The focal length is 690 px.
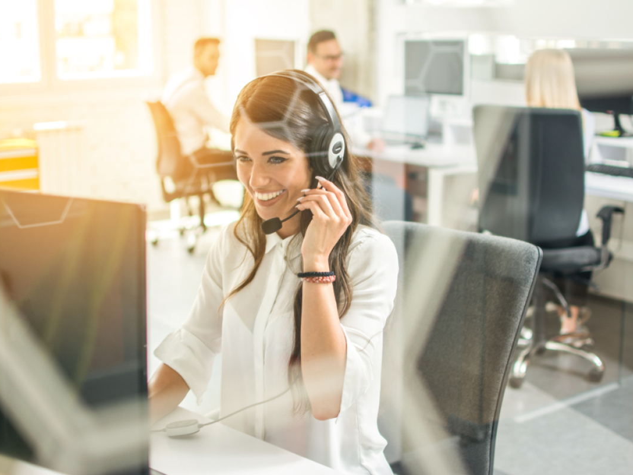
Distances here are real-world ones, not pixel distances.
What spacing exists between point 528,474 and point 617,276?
4.48ft

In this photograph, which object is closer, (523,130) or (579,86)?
(523,130)

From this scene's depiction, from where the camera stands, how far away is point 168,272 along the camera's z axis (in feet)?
7.90

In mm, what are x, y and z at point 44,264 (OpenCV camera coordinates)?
(-211, 21, 538)

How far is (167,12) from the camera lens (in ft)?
6.78

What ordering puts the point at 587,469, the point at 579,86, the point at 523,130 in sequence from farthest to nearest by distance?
the point at 579,86
the point at 523,130
the point at 587,469

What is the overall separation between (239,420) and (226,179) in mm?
1195

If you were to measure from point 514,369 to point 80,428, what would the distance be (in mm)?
1753

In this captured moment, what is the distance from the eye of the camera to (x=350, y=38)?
8.21 feet

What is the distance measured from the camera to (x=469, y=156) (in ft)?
9.69

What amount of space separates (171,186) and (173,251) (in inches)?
13.4

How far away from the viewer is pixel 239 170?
0.89m

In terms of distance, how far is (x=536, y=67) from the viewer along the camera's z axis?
2.39 m

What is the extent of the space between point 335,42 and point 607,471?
1.58m

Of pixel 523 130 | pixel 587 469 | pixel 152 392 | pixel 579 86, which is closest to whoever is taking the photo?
pixel 152 392

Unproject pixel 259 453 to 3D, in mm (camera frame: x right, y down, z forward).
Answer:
(-59, 225, 719)

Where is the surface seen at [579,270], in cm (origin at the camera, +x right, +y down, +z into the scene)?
(82, 10, 214)

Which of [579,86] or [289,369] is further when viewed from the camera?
[579,86]

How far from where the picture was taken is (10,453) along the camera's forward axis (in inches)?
23.0

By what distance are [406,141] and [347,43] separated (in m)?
0.85

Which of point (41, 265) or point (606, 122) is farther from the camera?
point (606, 122)

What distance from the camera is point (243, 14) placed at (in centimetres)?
208

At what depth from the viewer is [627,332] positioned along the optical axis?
8.15 feet
